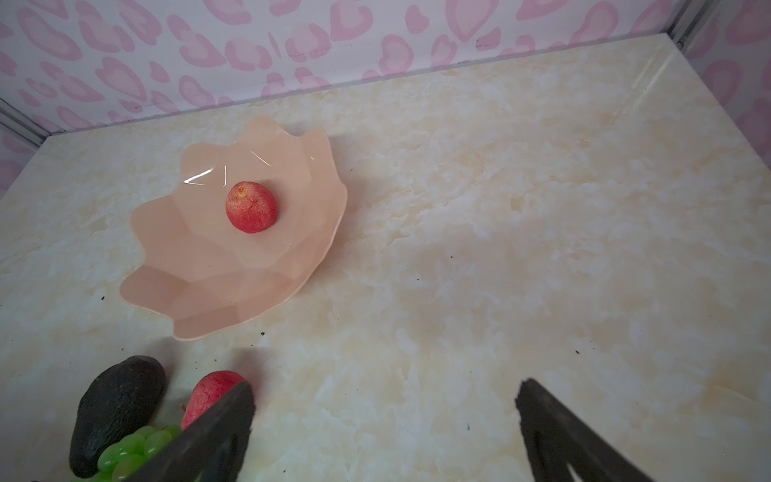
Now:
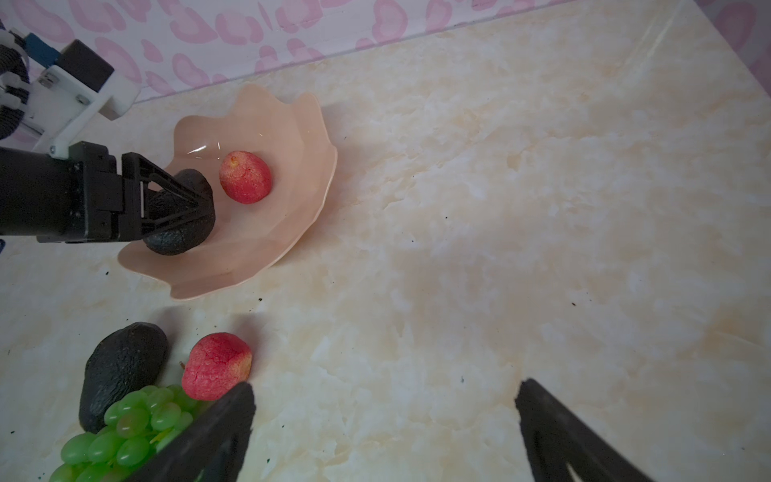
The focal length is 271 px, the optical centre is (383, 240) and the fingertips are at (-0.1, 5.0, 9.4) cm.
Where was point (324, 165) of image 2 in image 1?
[333, 200]
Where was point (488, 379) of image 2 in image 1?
[493, 427]
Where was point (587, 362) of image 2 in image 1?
[591, 413]
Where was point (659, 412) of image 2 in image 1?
[663, 468]
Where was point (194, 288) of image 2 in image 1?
[198, 324]
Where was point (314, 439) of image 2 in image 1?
out of view
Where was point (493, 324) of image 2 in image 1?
[498, 369]
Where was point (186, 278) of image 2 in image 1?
[189, 312]
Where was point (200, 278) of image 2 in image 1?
[203, 312]
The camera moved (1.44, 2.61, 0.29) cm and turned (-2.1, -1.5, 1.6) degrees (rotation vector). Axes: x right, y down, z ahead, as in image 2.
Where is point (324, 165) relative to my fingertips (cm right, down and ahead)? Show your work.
Match in image 1: (333, 200)
Lens distortion: small, but non-square pixels can throw off triangulation
Depth ≈ 28.2 cm
Right of the camera ≈ -6.1 cm
Down from the camera ≈ -7.4 cm
From the fingertips = (right, down, depth) - fingertips = (-6.1, -7.4, 28.2) - (-0.1, 5.0, 9.4) = (-6.0, -12.4, 18.8) cm
Between the fingers? no
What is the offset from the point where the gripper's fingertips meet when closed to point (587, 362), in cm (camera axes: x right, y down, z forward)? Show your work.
Match in image 1: (591, 413)
Lens distortion: small, but non-square pixels can throw off triangulation
Depth ≈ 21.1 cm
Right of the camera ≈ 16.0 cm
Down from the camera ≈ 8.9 cm
From the fingertips = (right, down, depth) - fingertips = (16.0, 8.9, 21.1) - (-0.1, 5.0, 9.4) = (16.1, 3.9, 11.7) cm
Between the fingers? no
